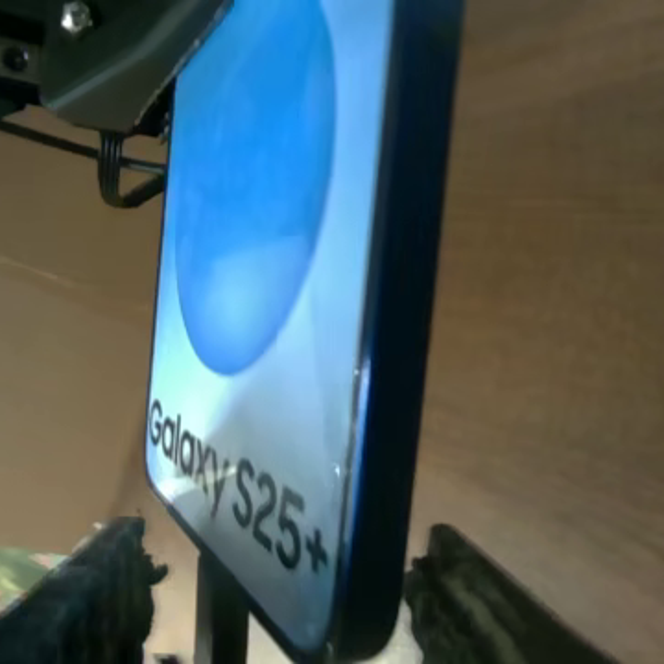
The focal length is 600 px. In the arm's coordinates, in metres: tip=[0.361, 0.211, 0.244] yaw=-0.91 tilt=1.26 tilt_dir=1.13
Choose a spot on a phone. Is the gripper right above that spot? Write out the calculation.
Phone: pixel (316, 82)
Spot straight below the gripper: (286, 550)
Offset right in the image ≈ 0.048 m
Offset up in the image ≈ 0.039 m
Image right, in the arm's axes = (cos(yaw), sin(yaw)) = (cos(-0.91), sin(-0.91)) = (0.614, -0.790)
Image up, in the arm's axes = (-sin(yaw), cos(yaw)) = (0.790, 0.614)
Move = offset right × image right + offset up × image up = 0.048 × (0.614, -0.790) + 0.039 × (0.790, 0.614) = (0.060, -0.014) m
Target = tip + move = (0.361, 0.211) + (0.060, -0.014) = (0.421, 0.197) m
Length of the move = √(0.060² + (-0.014)²) = 0.062 m
Lined up (within 0.02 m)? 0.062 ≥ 0.02, so no
